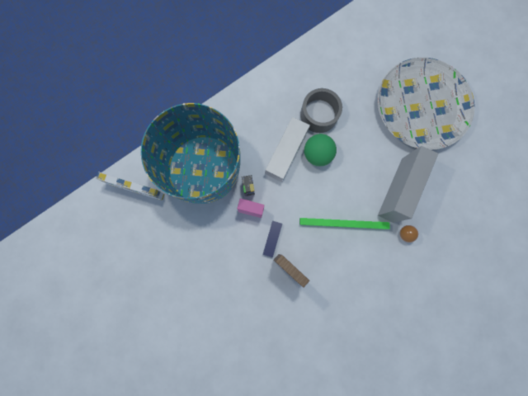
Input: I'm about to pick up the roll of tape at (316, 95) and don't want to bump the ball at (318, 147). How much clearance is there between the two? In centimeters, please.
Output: 1.7 centimetres
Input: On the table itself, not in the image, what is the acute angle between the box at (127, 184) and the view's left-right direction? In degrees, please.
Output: 17°
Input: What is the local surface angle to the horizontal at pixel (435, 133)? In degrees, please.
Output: 0°
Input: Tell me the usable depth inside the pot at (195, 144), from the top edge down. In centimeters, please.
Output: 16.2 centimetres
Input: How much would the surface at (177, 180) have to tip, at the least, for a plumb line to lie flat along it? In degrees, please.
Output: 89°
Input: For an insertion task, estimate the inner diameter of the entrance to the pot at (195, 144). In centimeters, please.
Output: 18.3 centimetres
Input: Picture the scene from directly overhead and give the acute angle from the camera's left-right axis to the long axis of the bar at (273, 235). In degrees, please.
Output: 74°
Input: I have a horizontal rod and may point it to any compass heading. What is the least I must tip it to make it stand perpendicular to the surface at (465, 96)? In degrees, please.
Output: 50°
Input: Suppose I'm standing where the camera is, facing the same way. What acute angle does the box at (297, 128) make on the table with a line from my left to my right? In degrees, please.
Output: 64°
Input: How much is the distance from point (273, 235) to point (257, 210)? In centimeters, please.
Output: 8.4 centimetres
